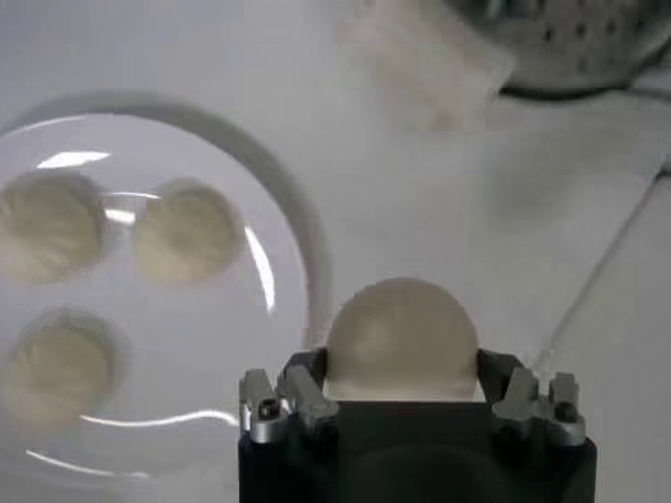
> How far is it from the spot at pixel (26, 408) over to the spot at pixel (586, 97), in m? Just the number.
0.649
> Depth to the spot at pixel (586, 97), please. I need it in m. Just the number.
0.466
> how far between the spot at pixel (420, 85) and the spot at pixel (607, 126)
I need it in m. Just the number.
0.226
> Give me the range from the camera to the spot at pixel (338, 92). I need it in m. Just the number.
0.438
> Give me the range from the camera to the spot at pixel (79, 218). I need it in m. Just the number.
0.426
